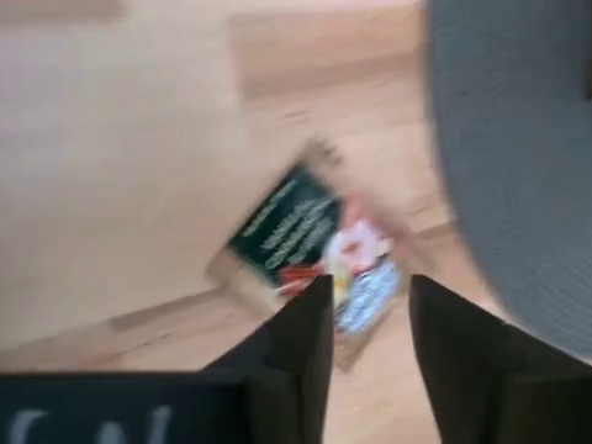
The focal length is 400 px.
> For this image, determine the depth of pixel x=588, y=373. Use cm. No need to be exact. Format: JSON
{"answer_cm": 5}
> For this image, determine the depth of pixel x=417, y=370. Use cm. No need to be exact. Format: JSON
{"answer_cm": 19}
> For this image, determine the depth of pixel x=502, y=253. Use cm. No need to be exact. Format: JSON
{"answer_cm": 19}
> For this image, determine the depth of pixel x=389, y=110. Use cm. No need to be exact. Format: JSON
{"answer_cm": 16}
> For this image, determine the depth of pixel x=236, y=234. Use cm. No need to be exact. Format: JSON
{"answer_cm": 15}
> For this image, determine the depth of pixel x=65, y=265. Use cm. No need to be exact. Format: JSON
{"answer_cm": 14}
